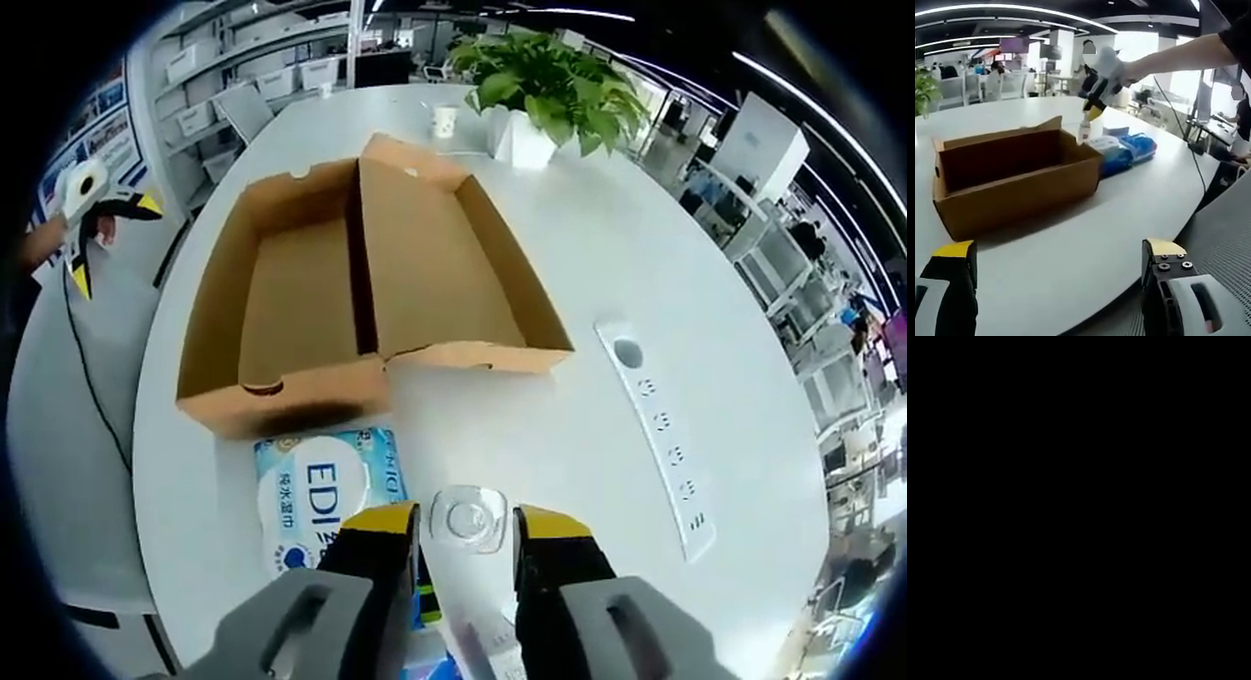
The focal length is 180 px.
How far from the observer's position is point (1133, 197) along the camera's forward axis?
1.252ft

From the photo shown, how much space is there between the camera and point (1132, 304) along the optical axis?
0.184 metres

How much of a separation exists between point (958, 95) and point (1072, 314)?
2.647 metres

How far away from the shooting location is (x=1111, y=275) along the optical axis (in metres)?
0.219

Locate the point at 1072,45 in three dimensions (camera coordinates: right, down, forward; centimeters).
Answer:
(-23.8, -474.7, 562.0)

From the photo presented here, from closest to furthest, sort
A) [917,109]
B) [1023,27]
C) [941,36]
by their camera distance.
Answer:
[917,109]
[941,36]
[1023,27]

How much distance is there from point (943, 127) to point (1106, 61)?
693 mm

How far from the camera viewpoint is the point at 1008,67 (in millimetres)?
2801

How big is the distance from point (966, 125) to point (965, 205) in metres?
0.577

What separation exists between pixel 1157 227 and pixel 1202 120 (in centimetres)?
89.0

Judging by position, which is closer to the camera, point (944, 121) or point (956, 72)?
point (944, 121)

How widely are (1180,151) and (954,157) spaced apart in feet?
2.607

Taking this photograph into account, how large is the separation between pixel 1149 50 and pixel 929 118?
5.780 metres

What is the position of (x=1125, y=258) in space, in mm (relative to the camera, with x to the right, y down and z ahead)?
(71, 141, 247)

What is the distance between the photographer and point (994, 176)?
1.154ft

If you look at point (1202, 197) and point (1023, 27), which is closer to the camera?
point (1202, 197)

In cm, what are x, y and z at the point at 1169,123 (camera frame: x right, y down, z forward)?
(135.4, -67.4, 243.1)

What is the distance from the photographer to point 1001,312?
0.143 meters

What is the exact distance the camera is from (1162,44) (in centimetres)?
393.0

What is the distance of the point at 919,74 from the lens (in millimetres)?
327

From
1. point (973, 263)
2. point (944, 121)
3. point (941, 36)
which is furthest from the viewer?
point (941, 36)

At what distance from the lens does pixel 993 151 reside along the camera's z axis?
331mm

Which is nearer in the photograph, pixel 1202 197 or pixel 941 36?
pixel 1202 197
